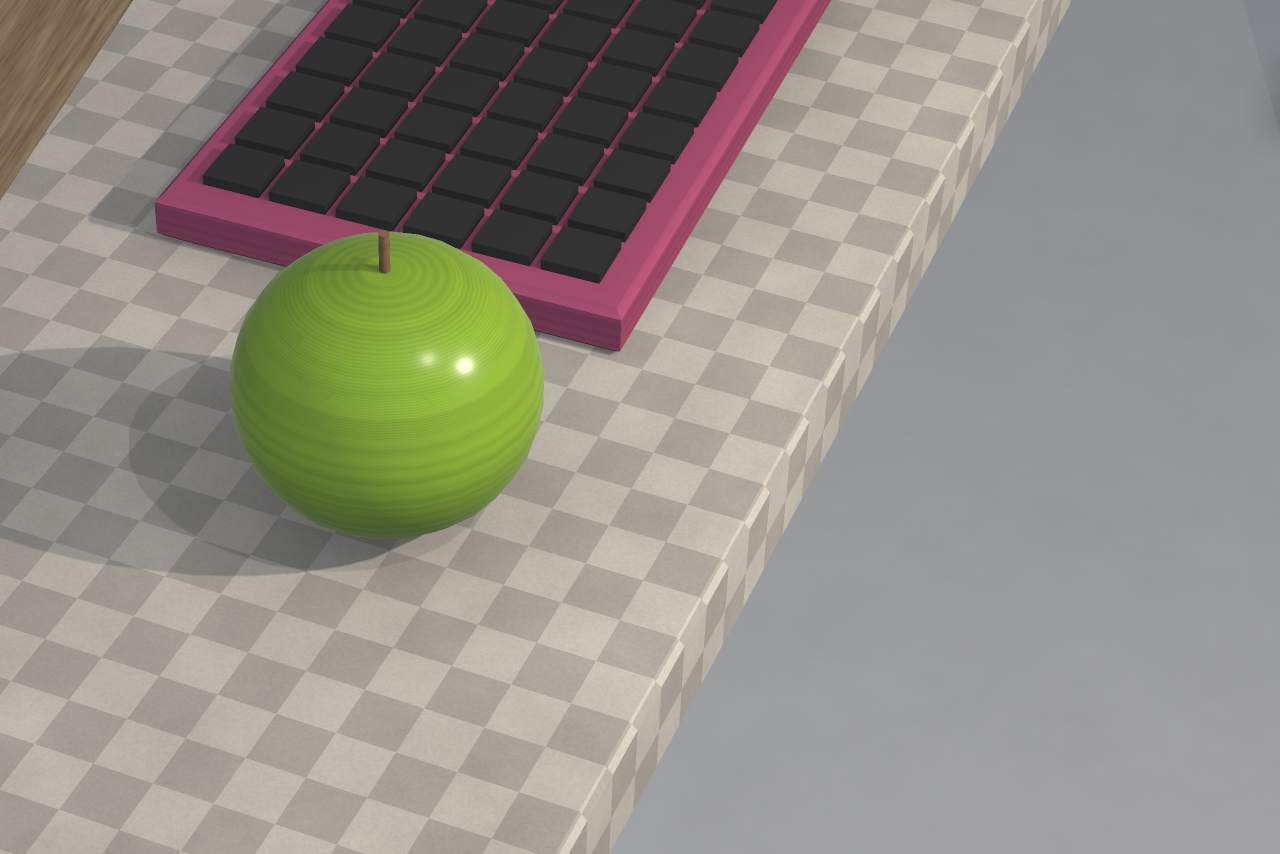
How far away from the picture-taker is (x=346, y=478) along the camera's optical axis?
0.644m

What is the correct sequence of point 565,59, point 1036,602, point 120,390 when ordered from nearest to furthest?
1. point 120,390
2. point 565,59
3. point 1036,602

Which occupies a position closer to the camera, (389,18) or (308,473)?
(308,473)

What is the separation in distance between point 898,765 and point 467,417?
1.007 m

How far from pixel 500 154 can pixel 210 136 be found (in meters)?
0.088

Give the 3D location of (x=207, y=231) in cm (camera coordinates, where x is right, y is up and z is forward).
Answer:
(-11.3, 5.1, 76.0)

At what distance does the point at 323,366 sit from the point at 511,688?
0.082 m

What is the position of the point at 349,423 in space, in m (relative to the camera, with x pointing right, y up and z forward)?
(-0.064, 0.001, 0.638)

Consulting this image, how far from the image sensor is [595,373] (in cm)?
73.1

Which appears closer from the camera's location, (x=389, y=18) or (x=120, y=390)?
(x=120, y=390)

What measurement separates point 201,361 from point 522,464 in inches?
3.51

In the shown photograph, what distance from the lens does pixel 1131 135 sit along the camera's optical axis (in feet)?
6.898

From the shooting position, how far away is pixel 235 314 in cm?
74.4

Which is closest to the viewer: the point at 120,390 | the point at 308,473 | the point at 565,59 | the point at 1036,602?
the point at 308,473

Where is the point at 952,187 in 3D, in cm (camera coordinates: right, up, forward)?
(8.8, 6.8, 82.0)

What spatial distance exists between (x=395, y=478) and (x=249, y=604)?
49 millimetres

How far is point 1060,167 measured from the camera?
2068 mm

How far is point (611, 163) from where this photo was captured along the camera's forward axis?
0.772 meters

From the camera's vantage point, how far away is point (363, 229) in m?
0.751

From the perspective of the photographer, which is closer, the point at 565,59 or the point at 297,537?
the point at 297,537

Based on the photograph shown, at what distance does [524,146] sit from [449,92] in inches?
1.28

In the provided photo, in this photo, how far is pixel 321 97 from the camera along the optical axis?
0.791 meters

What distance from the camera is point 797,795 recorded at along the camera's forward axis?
159.6 cm
